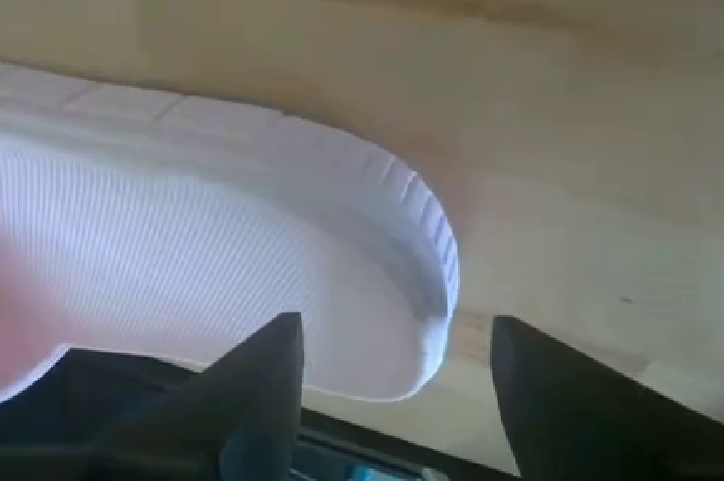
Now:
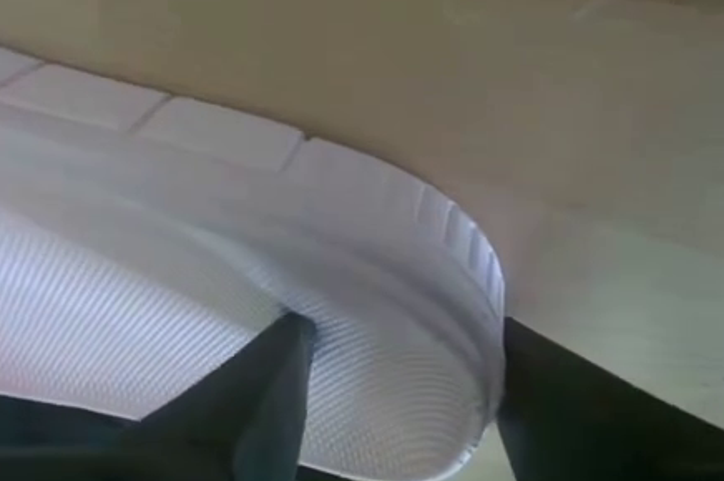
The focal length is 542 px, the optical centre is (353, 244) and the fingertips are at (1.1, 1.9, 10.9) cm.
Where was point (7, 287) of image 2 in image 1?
[95, 262]
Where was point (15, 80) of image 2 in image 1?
[79, 96]
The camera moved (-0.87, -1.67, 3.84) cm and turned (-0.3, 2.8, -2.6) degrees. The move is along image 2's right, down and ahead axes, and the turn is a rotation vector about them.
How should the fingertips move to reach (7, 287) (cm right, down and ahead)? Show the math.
Match in image 1: (95, 262)
Lens distortion: small
Corrected for the turn = (95, 262) rotated by (0.3, -2.8, 2.6) degrees = (61, 247)
Disparity in x = 61 - 7 = 54 px
Pixels from centre = 61 - 353 = -292 px
Depth = (focal length * move right - pixels from centre * move ahead) / disparity = (542 * (-0.87) - (-292) * 3.84) / 54 = (-471.54 - (-1121.28)) / 54 = 649.74 / 54 = 12.0 cm
Right of the camera = (x - centre x) * depth / focal length = (7 - 353) * 12.0 / 542 = -7.7 cm
Down from the camera = (y - centre y) * depth / focal length = (287 - 244) * 12.0 / 542 = 1.0 cm
From the fingertips = (right, down, depth) - fingertips = (-7.7, 1.0, 12.0) - (1.1, 1.9, 10.9) = (-8.8, -0.9, 1.1) cm
Between the fingers? no
